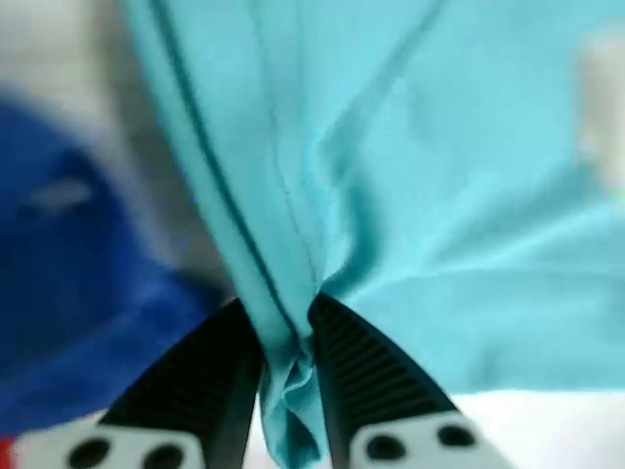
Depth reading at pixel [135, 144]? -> approximately 11.2cm
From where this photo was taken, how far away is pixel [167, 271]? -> approximately 13.2cm
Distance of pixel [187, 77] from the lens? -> approximately 10.4cm
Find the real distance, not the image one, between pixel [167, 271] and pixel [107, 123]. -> approximately 4.5cm
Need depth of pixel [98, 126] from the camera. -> approximately 10.9cm
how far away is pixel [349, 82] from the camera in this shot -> approximately 11.5cm
